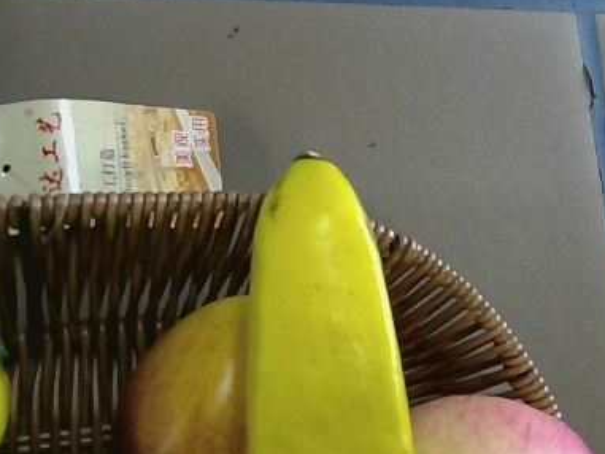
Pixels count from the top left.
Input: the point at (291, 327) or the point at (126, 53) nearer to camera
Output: That would be the point at (291, 327).
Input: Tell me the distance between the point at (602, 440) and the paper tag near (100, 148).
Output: Around 8.9 inches.
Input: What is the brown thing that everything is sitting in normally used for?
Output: holding and carrying things
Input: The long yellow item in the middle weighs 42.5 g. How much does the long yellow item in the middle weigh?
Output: It weighs 42.5 g.
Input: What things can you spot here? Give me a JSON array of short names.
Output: ["wicker basket", "banana", "yellow and reddish-brown round fruit", "pink round fruit", "printed tag", "grey surface"]
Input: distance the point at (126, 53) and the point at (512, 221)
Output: roughly 6.3 inches
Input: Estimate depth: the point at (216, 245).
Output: Estimated at 8.4 inches.
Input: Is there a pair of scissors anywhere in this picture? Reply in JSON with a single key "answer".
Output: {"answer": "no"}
